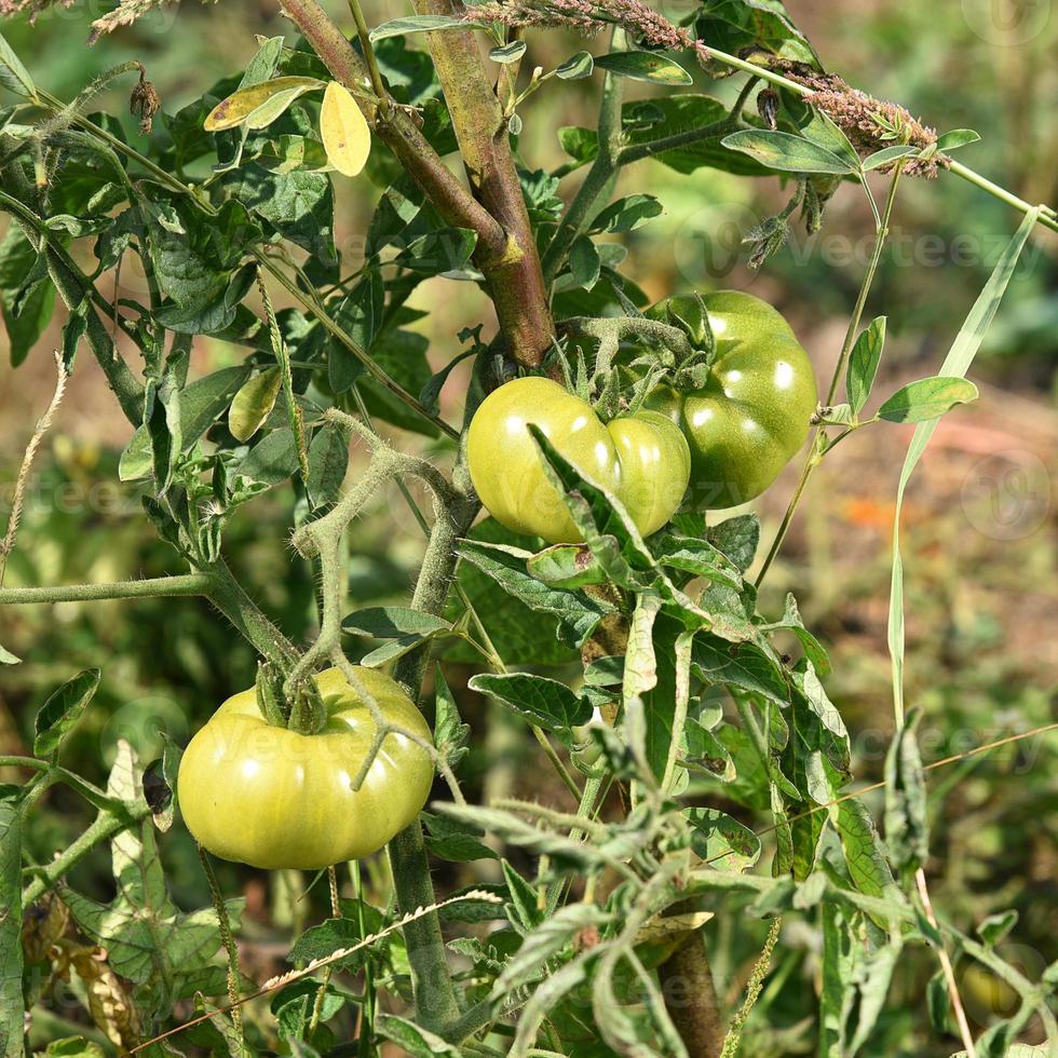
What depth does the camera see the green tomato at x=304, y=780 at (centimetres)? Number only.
58.5
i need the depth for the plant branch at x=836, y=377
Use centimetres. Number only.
68.2
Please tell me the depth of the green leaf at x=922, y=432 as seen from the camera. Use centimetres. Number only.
65.5
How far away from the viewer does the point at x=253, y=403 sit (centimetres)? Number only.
66.0
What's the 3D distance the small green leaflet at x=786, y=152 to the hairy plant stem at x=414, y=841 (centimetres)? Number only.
25.7
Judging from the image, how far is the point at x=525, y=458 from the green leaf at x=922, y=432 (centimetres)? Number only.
14.4
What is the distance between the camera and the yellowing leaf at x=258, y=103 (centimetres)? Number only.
61.2
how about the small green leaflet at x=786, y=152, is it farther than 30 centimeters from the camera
Yes
